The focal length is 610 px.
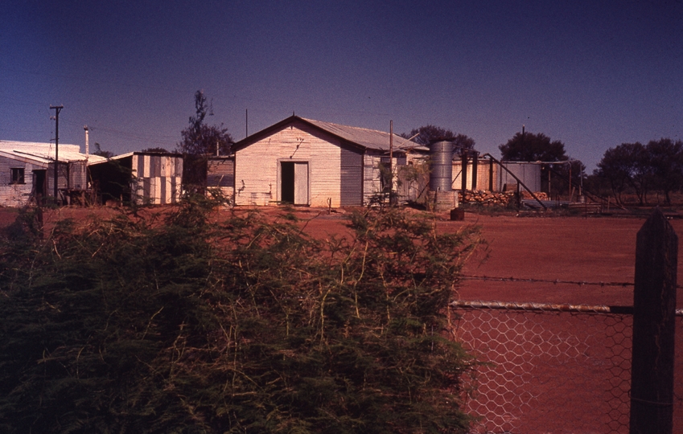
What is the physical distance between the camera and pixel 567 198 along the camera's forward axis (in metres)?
45.6

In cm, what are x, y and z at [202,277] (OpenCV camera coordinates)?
(-72, 31, 316)

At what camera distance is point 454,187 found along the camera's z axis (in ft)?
135

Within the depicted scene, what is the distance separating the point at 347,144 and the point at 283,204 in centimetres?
2821

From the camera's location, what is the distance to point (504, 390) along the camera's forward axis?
525cm

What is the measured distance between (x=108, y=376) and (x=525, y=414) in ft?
10.5

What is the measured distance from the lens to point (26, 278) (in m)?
3.43

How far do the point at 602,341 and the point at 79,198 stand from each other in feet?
17.6

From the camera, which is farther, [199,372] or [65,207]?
[65,207]

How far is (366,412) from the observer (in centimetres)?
285

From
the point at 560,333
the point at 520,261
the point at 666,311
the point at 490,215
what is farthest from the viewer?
the point at 490,215

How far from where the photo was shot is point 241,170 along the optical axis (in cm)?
3244

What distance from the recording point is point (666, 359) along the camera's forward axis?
278 cm

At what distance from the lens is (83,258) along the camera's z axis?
3.31m

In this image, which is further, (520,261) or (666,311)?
(520,261)

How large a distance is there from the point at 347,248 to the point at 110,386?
1.42 meters

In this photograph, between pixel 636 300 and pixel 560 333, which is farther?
pixel 560 333

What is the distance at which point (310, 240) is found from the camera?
3518mm

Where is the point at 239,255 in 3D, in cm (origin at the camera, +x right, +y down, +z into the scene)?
(-54, 20, 323)

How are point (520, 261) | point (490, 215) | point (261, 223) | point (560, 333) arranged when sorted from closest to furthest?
point (261, 223), point (560, 333), point (520, 261), point (490, 215)

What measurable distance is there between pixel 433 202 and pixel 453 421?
129 cm

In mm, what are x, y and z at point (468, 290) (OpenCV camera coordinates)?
(1939, 1123, 9320)

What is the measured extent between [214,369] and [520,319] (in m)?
4.96
